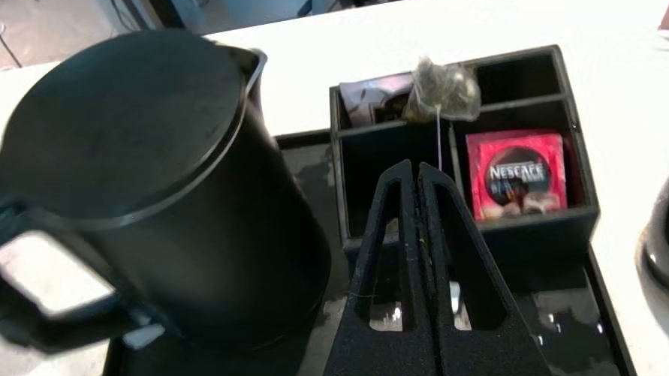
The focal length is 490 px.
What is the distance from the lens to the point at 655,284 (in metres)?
0.33

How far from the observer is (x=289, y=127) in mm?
479

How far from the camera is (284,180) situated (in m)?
0.30

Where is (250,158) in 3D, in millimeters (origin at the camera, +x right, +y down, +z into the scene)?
(-42, -15, 253)

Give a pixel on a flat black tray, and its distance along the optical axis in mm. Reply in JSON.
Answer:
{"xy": [568, 349], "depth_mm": 315}

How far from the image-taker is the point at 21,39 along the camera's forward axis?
222.3 centimetres

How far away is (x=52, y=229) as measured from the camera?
0.23m

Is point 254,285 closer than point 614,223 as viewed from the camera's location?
Yes

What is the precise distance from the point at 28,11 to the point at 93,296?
2382mm

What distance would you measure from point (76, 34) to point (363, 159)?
2.20 meters

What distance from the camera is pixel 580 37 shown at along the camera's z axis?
47.0 centimetres

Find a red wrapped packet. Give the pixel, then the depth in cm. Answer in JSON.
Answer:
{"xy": [518, 172], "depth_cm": 33.6}

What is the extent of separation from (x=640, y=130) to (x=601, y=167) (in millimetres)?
54

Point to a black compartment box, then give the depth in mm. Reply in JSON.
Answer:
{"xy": [571, 218], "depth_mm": 294}

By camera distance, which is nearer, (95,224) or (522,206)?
(95,224)

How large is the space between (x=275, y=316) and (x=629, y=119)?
1.113 ft

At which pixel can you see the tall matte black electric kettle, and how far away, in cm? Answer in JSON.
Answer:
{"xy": [140, 184], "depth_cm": 22.2}

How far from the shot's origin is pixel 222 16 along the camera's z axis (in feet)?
5.94

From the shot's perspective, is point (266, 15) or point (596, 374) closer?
point (596, 374)

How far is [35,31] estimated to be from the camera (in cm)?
223.0

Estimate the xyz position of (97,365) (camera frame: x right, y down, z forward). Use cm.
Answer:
(-18.4, 13.9, 39.1)
